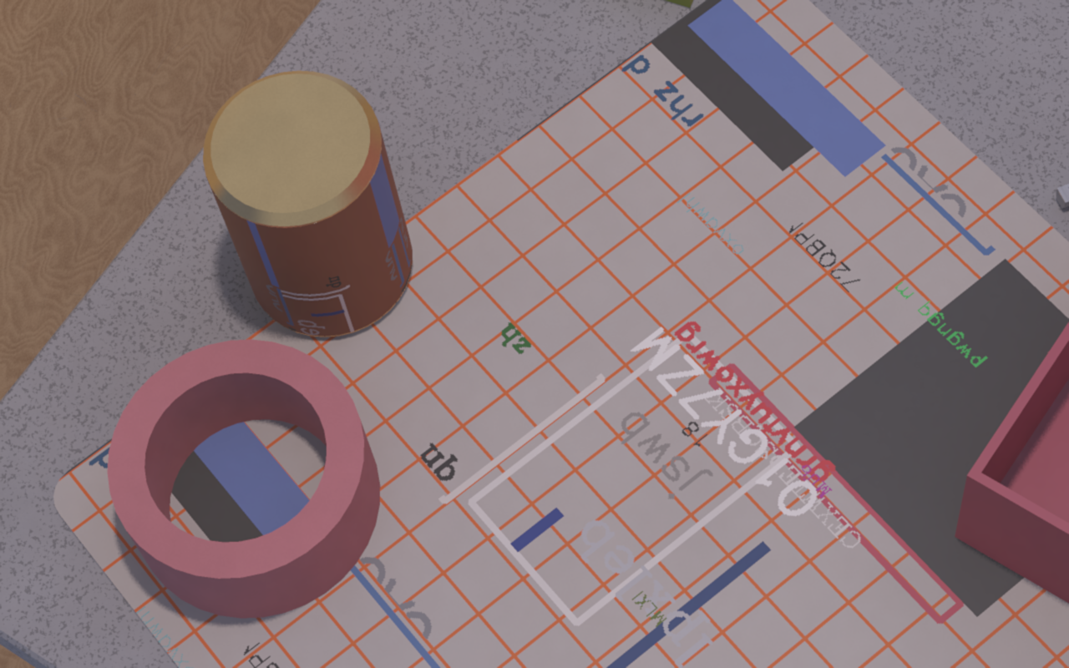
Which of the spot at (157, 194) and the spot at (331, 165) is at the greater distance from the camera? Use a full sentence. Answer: Of the spot at (157, 194) and the spot at (331, 165), the one sitting further away is the spot at (157, 194).
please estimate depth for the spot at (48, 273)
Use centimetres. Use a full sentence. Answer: The camera sees the spot at (48, 273) at a depth of 143.9 cm.
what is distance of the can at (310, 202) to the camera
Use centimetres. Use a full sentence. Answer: From where the picture was taken, the can at (310, 202) is about 97.9 cm away.
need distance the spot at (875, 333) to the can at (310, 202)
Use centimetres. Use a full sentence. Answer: The straight-line distance between the spot at (875, 333) and the can at (310, 202) is 25.6 cm.
